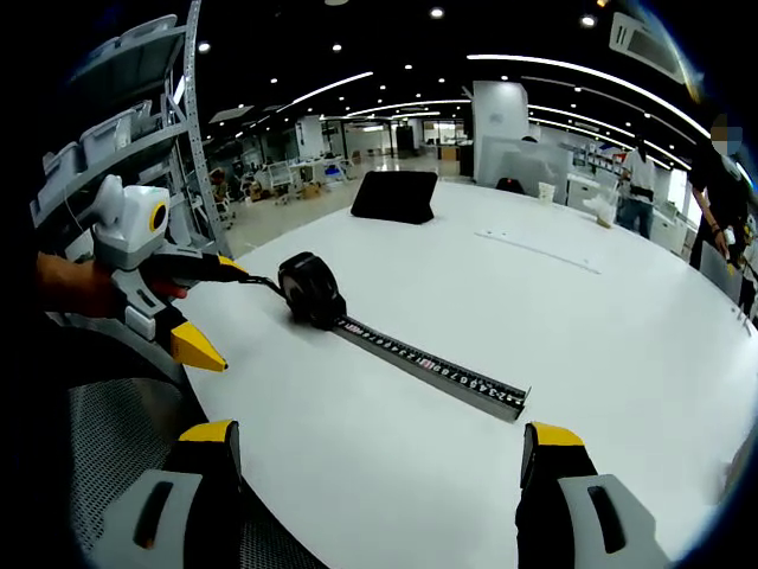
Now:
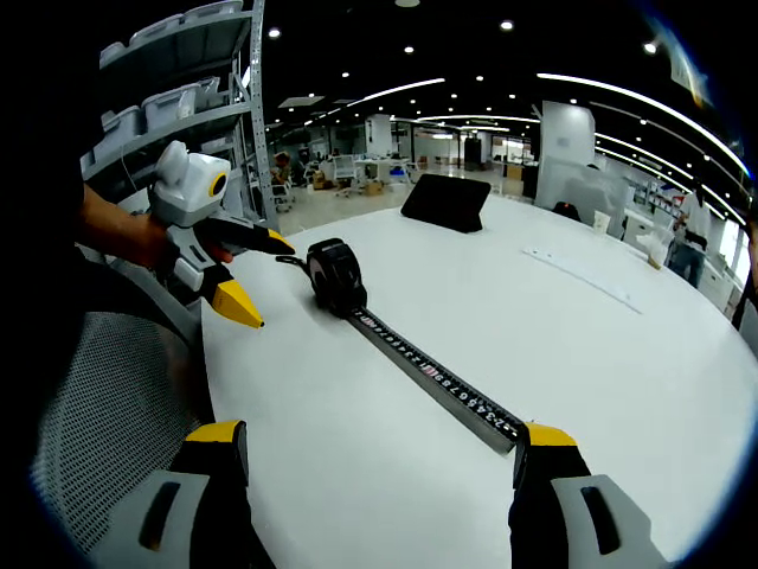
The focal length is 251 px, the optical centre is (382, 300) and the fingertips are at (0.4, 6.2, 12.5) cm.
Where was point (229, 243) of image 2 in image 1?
[180, 278]
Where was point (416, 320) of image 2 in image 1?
[399, 317]
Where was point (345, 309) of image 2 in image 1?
[327, 321]
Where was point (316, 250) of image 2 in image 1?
[288, 268]
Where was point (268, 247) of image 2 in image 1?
[221, 275]
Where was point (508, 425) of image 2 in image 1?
[510, 396]
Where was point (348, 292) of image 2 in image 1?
[328, 303]
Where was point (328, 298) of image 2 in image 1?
[307, 312]
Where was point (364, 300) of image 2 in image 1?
[343, 308]
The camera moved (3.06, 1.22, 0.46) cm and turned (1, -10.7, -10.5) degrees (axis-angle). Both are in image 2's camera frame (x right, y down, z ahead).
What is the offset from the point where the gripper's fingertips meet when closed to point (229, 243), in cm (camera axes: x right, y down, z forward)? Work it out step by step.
In image 1: (180, 278)
Lens distortion: too large to triangulate
Depth ≈ 25.6 cm
Right of the camera ≈ -18.4 cm
Down from the camera ≈ -6.8 cm
From the fingertips = (right, down, depth) − fingertips = (-18.4, -6.8, 25.6) − (0.4, 6.2, 12.5) = (-18.8, -13.0, 13.1) cm
Between the fingers? no
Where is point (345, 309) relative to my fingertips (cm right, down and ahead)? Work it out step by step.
In image 1: (327, 321)
Lens distortion: small
Without the rotation = (327, 321) rotated by (-1, 10.7, 10.5) degrees = (371, 319)
Parallax in x = 371 − 345 = 26 px
Pixels from centre = 371 − 382 = -11 px
Depth = (focal length × move right − pixels from centre × move ahead) / parallax = (251 × 3.06 − (-11) × 0.46) / 26 = (768.06 − (-5.06)) / 26 = 773.12 / 26 = 29.7 cm
Right of the camera = (x − centre x) × depth / focal length = (345 − 382) × 29.7 / 251 = -4.4 cm
Down from the camera = (y − centre y) × depth / focal length = (309 − 300) × 29.7 / 251 = 1.1 cm
From the fingertips = (right, down, depth) − fingertips = (-4.4, 1.1, 29.7) − (0.4, 6.2, 12.5) = (-4.8, -5.1, 17.2) cm
Between the fingers? no
